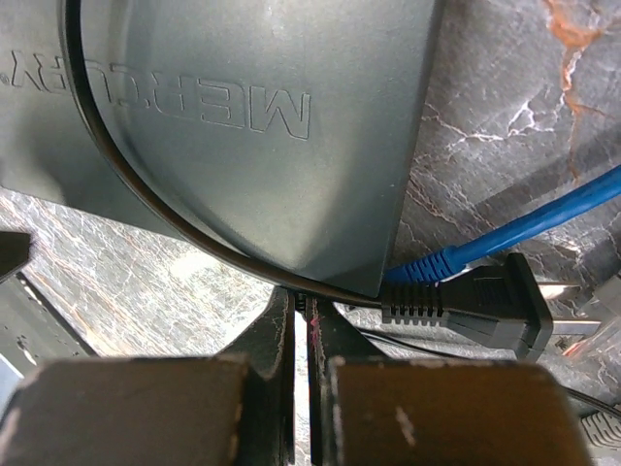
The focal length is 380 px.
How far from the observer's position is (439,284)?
11.9 centimetres

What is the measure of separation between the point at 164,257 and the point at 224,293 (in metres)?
0.03

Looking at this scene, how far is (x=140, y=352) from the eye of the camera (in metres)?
0.24

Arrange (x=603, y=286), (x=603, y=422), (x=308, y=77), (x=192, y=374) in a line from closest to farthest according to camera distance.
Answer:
(x=192, y=374) → (x=308, y=77) → (x=603, y=286) → (x=603, y=422)

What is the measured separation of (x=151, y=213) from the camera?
0.410 feet

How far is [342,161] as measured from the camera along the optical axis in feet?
0.31

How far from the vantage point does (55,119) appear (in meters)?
0.12

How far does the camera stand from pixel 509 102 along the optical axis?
97 mm

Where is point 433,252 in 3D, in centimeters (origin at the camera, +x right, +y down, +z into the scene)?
(4.1, 0.6, 12.6)

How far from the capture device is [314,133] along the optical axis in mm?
93

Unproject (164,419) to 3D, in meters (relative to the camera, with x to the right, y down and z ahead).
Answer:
(-0.012, 0.015, 0.031)

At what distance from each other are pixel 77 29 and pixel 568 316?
0.16m

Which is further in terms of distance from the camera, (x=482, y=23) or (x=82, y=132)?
(x=82, y=132)

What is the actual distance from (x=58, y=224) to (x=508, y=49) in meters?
0.21

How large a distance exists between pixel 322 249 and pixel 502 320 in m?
0.05

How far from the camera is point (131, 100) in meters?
0.10

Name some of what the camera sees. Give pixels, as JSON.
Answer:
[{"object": "blue cable", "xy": [553, 214]}]

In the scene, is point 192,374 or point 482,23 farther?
point 482,23
